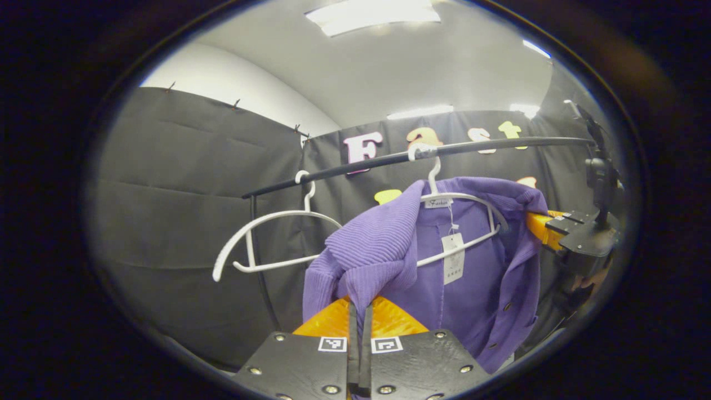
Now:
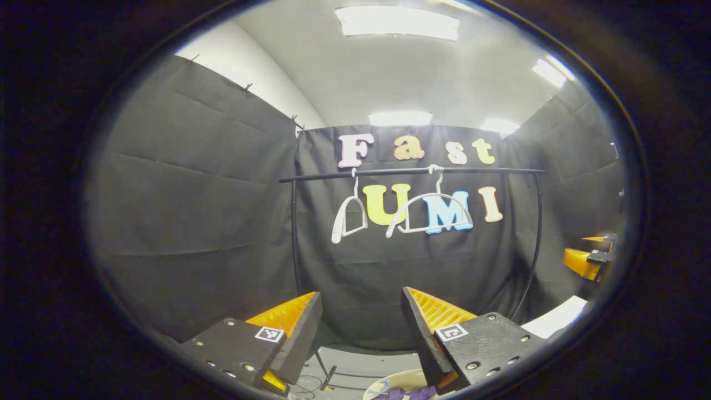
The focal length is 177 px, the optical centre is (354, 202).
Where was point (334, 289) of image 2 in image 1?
hidden
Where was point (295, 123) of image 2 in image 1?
[299, 132]
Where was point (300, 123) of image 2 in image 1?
[305, 131]
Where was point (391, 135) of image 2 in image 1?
[403, 130]
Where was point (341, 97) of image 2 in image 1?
[353, 102]
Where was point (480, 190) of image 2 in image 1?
[516, 180]
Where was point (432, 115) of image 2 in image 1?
[453, 106]
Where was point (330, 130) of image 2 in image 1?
[335, 135]
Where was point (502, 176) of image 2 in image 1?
[540, 163]
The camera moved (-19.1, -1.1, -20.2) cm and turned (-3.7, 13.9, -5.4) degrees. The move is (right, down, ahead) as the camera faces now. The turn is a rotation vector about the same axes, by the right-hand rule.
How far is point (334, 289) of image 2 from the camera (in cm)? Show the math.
In image 1: hidden, so can't triangulate
Depth by eye ~ 105.0 cm
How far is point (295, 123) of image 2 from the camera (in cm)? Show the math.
In image 1: (299, 132)
Lens distortion: too large to triangulate
Depth by eye ~ 143.8 cm
